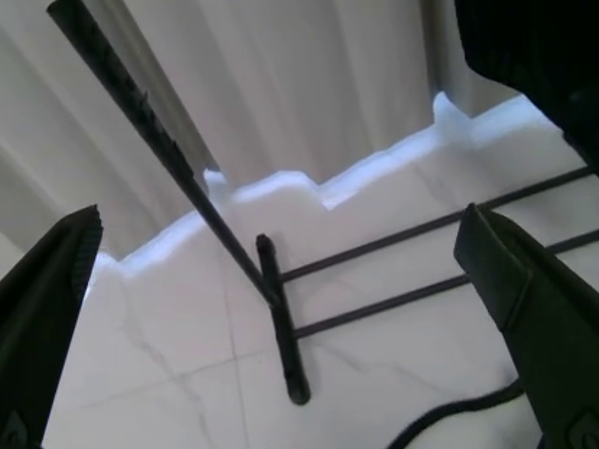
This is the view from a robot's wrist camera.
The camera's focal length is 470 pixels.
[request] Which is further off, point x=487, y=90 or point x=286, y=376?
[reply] Of the two, point x=487, y=90 and point x=286, y=376, the farther is point x=487, y=90.
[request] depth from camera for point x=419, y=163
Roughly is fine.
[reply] Point x=419, y=163 has a depth from the camera of 112 cm.
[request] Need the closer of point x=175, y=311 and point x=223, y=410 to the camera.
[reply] When point x=175, y=311 and point x=223, y=410 are compared by distance to the camera, the closer is point x=223, y=410.
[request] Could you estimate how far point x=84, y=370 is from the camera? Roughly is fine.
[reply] Relative to the camera, point x=84, y=370 sits at a depth of 100 cm.
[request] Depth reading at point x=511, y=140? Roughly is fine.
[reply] Seen from the camera, point x=511, y=140 lies at a depth of 109 cm.
